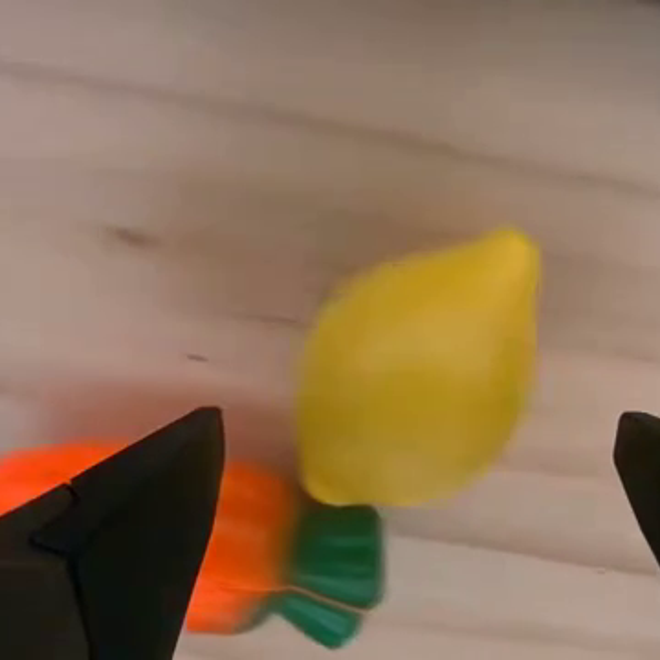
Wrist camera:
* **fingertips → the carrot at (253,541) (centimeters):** 4.2
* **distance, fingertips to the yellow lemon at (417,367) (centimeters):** 1.4
